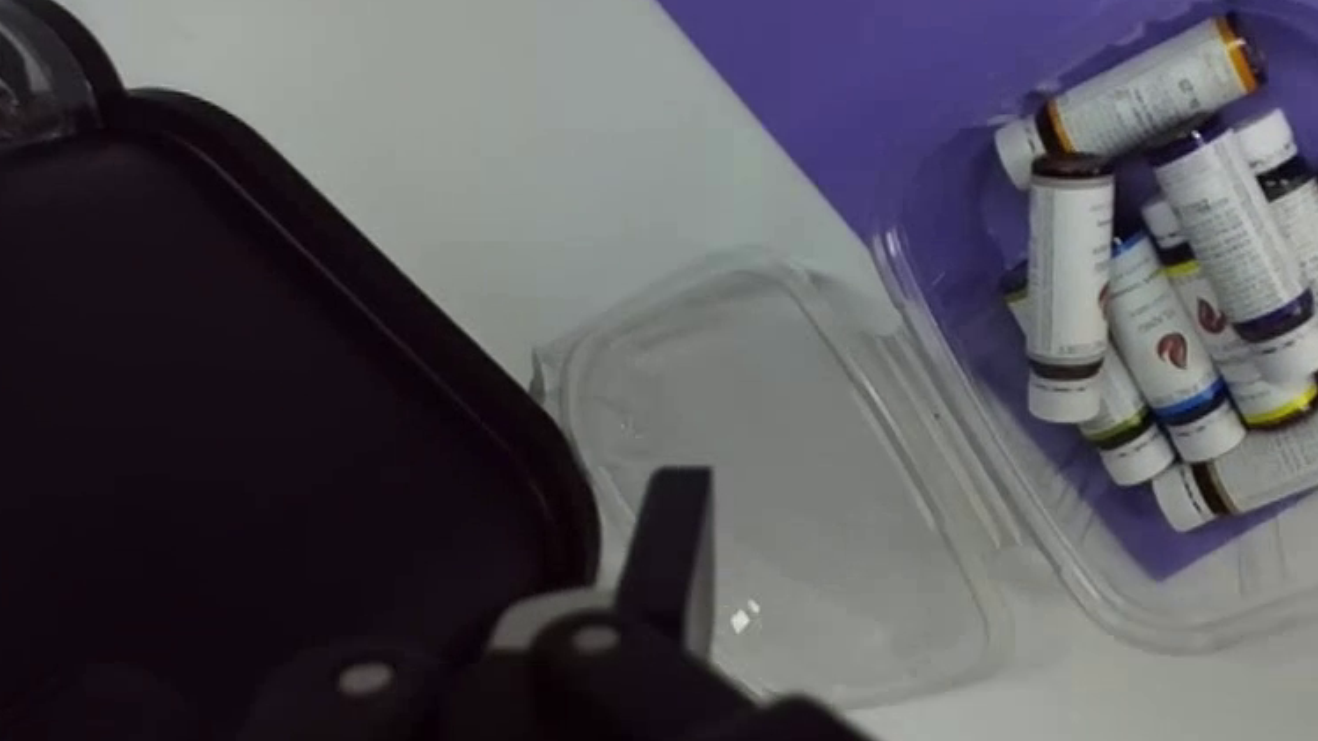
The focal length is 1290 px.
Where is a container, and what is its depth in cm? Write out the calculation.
Pixel: (970, 497)
Edge pixels: (942, 116), (1212, 648)
Span in the image = √((1212 − 942)² + (648 − 116)²) = 597 px
True span ≈ 20.7 cm
Distance = focal length × true span ÷ span in the image = 1290 × 20.7 ÷ 597 = 44.7 cm
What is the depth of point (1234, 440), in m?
0.403
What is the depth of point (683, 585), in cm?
12.8
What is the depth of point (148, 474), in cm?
37.7
